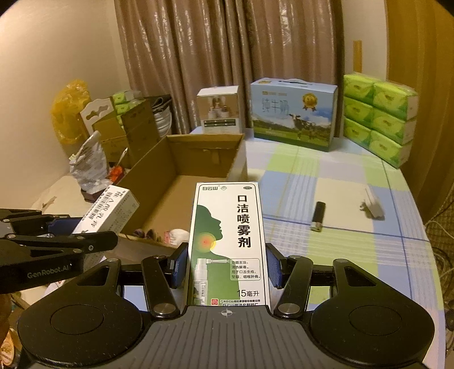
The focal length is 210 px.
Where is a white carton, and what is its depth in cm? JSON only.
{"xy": [227, 269], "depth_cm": 12.1}
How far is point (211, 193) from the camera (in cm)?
16.1
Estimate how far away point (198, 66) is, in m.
1.452
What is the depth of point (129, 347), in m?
0.038
